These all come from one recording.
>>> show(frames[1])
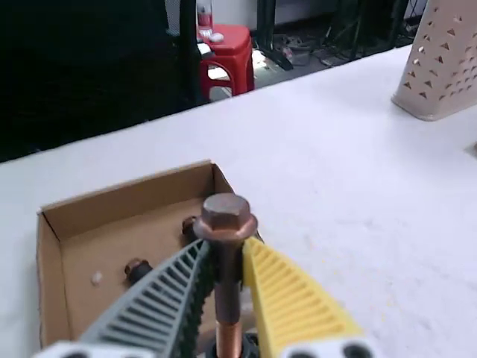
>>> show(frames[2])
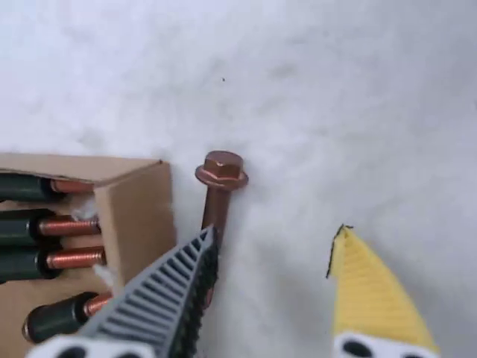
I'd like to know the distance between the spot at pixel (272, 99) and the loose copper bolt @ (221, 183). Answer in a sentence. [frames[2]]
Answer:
That's roughly 4.4 cm.
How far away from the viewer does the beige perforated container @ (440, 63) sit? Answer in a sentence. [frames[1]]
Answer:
The camera is 42.8 cm from the beige perforated container @ (440, 63).
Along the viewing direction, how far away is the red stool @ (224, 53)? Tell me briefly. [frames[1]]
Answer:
118.2 cm, roughly.
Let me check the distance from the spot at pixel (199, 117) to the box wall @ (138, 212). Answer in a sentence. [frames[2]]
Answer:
It comes to 5.5 cm.
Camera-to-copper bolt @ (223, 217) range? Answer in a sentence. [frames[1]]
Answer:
I'd say 11.8 cm.
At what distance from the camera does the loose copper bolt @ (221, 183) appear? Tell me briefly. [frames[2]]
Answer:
Estimated at 15.3 cm.
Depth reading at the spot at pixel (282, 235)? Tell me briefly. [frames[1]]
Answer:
33.9 cm from the camera.
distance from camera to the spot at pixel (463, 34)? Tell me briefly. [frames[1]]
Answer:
Looks like 39.3 cm.
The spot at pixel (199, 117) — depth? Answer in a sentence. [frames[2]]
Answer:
The spot at pixel (199, 117) sits about 16.6 cm away.
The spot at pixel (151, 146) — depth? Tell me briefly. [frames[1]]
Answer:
Roughly 41.4 cm from the viewpoint.
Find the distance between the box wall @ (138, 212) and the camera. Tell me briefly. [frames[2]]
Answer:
14.8 cm or so.
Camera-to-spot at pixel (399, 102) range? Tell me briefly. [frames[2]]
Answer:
Estimated at 13.7 cm.
